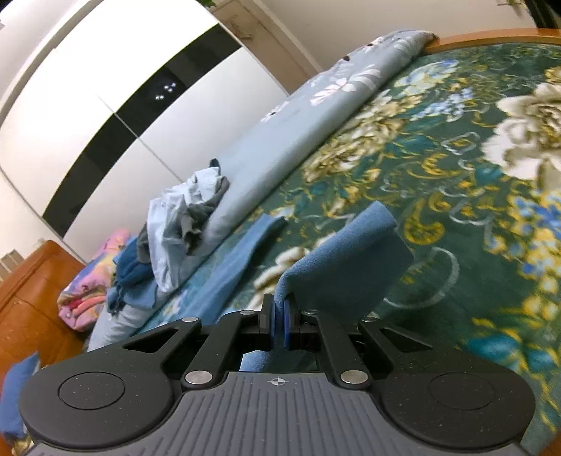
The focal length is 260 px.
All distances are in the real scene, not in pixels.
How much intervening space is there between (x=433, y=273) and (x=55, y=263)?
6.486 feet

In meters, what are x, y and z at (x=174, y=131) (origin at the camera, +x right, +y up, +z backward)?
(-0.749, 0.787, -1.684)

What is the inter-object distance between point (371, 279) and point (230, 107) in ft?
6.302

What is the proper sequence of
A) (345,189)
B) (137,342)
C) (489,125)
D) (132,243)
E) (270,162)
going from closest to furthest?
(137,342) < (489,125) < (345,189) < (270,162) < (132,243)

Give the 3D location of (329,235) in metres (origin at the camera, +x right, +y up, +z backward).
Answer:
(0.066, 0.006, -0.333)

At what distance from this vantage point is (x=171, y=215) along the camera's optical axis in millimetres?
566

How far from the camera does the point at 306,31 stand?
2.434 metres

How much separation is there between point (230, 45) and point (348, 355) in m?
2.129

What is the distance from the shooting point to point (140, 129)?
160.2 cm

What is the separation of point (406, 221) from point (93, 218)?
7.009 feet

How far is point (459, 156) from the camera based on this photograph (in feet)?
0.824

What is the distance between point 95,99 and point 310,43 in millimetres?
2594

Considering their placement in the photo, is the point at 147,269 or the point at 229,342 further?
the point at 147,269

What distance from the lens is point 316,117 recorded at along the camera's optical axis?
23.20 inches

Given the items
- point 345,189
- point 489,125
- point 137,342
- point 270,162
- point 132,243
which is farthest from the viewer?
point 132,243

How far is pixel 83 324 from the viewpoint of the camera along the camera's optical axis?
1046 mm

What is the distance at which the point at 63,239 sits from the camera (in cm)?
164.9

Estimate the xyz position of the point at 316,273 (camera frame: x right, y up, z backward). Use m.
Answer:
(0.019, -0.017, -0.132)

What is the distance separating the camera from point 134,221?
5.912ft

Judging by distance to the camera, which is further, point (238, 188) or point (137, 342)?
point (238, 188)

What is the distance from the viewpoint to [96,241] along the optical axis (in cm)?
174.6

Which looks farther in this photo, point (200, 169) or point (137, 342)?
point (200, 169)

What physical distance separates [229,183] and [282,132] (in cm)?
20.8
